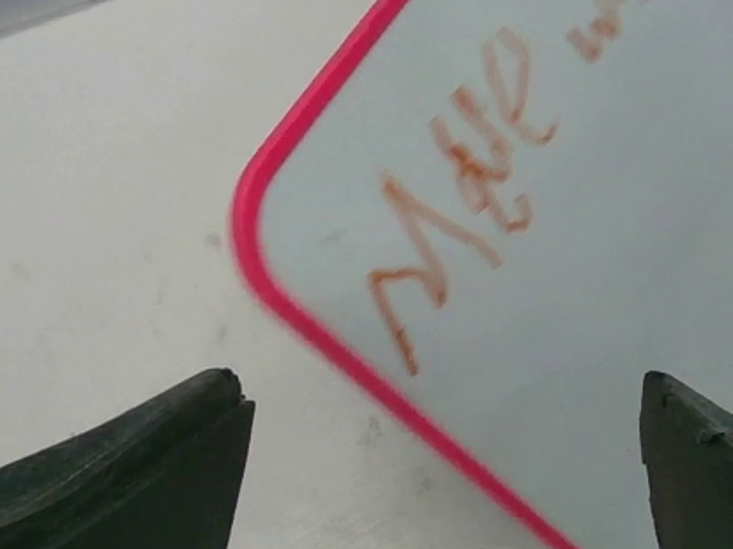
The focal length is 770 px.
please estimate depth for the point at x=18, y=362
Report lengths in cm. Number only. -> 46.0
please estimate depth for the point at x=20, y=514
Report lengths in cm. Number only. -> 8.3
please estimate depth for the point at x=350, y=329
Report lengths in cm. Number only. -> 20.5
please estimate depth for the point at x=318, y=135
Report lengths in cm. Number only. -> 19.4
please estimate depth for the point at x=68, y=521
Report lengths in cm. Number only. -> 8.8
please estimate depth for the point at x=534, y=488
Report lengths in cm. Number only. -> 25.1
